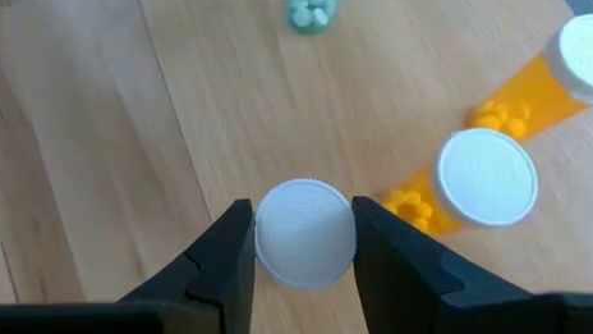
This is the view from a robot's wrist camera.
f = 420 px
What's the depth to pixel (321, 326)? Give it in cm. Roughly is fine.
Pixel (321, 326) sits about 16 centimetres away.
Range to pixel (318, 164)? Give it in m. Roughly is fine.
Estimated at 0.17 metres.
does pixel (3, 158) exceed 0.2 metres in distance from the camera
Yes
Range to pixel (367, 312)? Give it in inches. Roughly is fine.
It's 4 inches away.
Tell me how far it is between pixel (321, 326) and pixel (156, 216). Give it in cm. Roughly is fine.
About 18 centimetres.
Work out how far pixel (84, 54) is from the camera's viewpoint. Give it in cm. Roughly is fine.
Depth: 33 centimetres.
